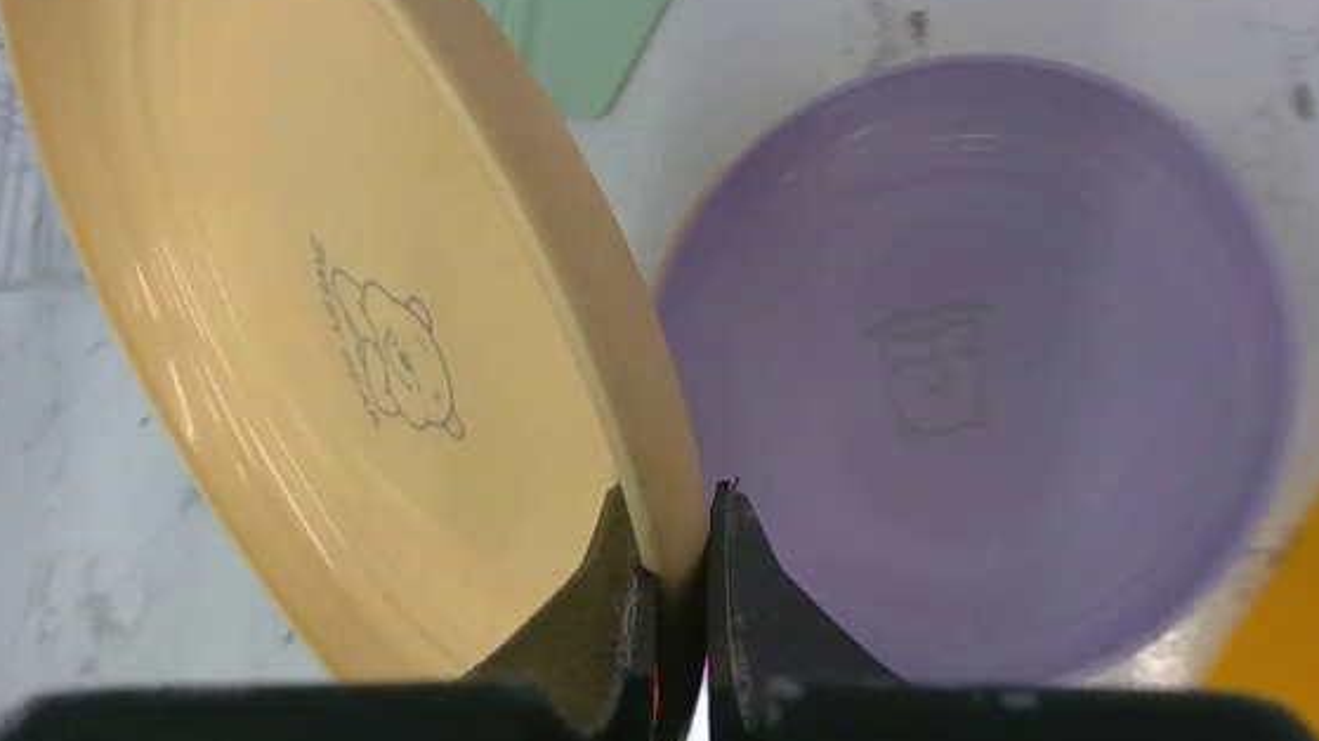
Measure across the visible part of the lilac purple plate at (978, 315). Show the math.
Actual size ≈ 19.5 cm
Opposite edges: (792, 117), (1198, 596)
Size in pixels = √((1198 − 792)² + (596 − 117)²) = 628 px
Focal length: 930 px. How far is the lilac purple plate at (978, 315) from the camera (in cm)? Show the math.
Depth = focal length × actual size ÷ size in pixels = 930 × 19.5 ÷ 628 = 28.9 cm
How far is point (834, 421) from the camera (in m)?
0.329
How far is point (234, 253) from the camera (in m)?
0.209
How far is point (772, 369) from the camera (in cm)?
33.9
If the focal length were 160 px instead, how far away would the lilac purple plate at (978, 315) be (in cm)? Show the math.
Depth = focal length × actual size ÷ size in pixels = 160 × 19.5 ÷ 628 = 5.0 cm
